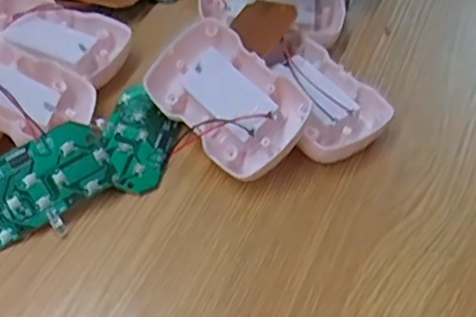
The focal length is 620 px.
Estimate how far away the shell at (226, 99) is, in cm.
32.2
